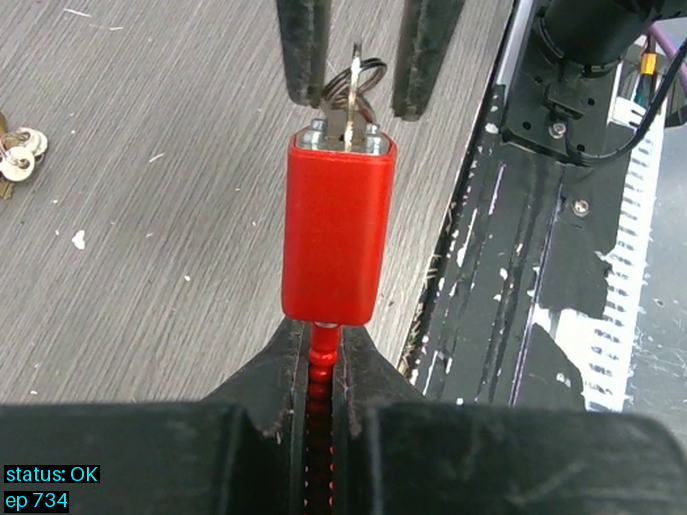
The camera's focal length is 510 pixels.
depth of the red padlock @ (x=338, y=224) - 8.4 centimeters
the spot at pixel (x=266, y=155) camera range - 31.5 centimeters
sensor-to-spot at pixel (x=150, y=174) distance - 29.7 centimeters
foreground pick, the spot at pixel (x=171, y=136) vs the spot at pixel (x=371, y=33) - The spot at pixel (x=171, y=136)
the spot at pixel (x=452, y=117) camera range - 34.9 centimeters
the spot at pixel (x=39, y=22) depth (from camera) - 31.2 centimeters
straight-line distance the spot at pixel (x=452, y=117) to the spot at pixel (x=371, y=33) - 8.2 centimeters
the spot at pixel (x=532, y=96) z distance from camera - 35.7 centimeters
